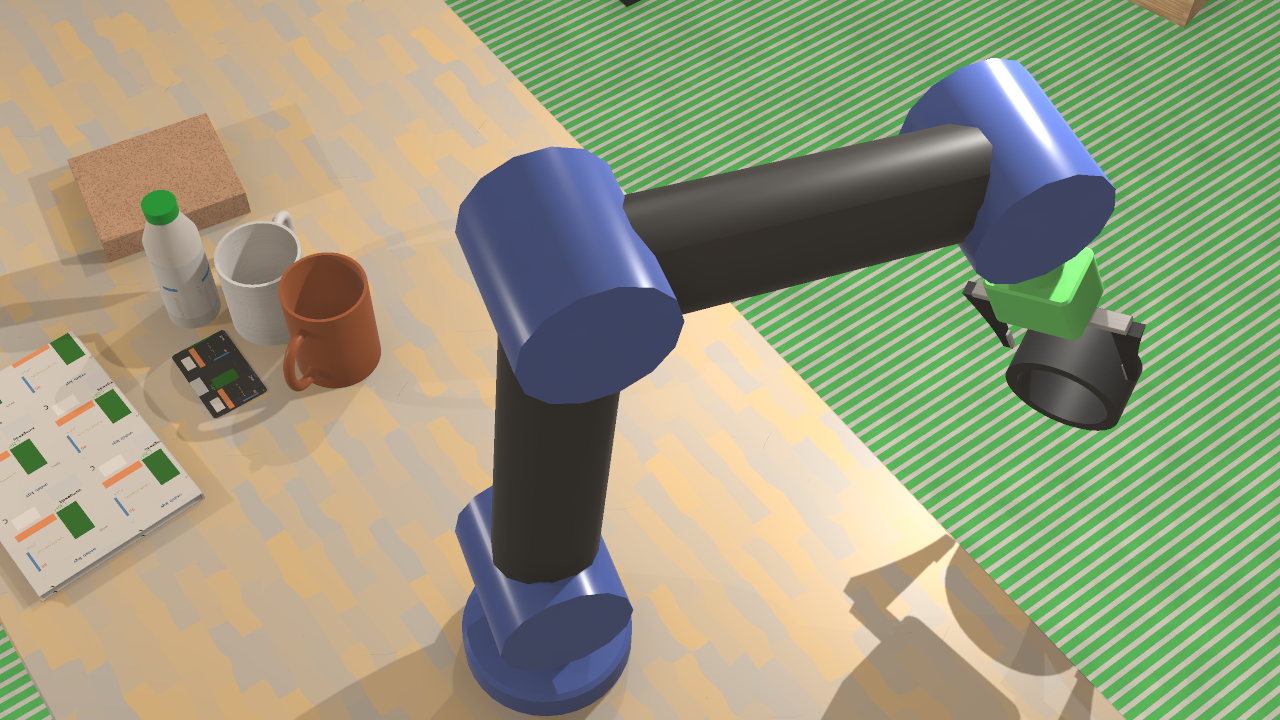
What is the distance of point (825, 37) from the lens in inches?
106.86

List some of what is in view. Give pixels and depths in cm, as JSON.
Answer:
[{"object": "book", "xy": [78, 468], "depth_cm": 142.4}]

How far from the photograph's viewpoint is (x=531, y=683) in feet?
4.21

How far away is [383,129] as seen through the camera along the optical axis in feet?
5.50

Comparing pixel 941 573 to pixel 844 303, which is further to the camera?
pixel 844 303

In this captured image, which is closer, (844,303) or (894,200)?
(894,200)

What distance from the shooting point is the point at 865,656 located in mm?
1338

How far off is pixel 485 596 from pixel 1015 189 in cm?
48.6

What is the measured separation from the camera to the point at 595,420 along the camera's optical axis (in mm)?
1036

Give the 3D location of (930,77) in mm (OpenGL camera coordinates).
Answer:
(473, 460, -2662)

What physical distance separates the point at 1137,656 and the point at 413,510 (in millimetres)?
1076

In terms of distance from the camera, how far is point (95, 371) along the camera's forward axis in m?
1.49

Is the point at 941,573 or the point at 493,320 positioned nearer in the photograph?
the point at 493,320

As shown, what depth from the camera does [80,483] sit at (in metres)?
1.42

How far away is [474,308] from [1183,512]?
44.12 inches

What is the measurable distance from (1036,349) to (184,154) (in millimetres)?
851

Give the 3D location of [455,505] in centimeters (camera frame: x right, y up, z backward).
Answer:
(-16.0, -12.6, -141.8)

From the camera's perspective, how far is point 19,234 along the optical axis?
5.221ft
